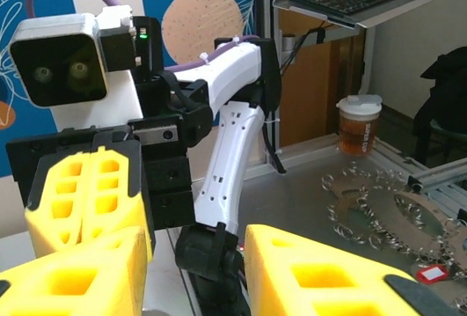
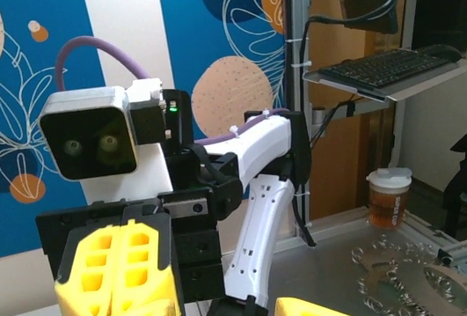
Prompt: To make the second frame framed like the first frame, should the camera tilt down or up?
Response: down

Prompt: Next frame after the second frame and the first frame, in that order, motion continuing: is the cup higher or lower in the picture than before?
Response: higher

